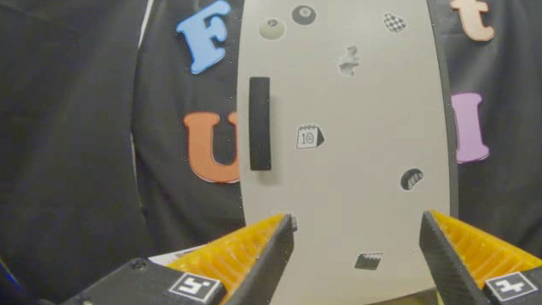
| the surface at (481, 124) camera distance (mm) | 825 |
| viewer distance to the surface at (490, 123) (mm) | 815 |
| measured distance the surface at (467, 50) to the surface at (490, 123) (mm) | 360 |
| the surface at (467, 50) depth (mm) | 817 |
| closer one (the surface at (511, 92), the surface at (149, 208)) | surface at (511, 92) |
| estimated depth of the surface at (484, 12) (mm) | 763 |
